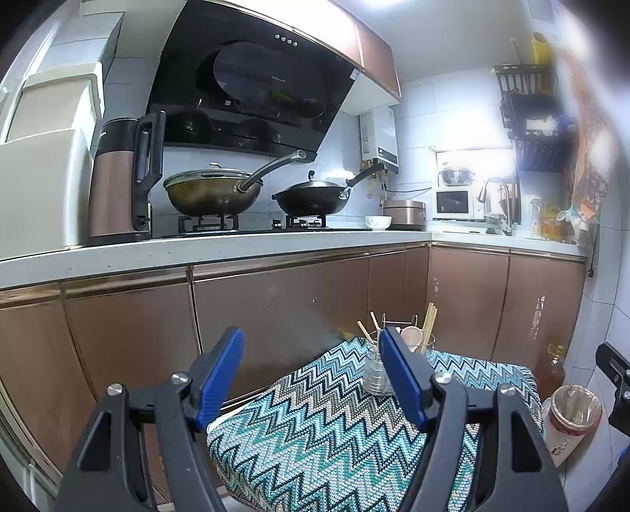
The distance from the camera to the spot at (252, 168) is 1074 mm.
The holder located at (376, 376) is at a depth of 450 mm.
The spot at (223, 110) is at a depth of 776 mm.
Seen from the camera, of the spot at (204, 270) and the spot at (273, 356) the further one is the spot at (273, 356).
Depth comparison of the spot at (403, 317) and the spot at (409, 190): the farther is the spot at (409, 190).
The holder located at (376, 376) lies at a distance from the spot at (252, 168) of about 1024 mm.
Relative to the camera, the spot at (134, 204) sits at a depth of 354 mm.
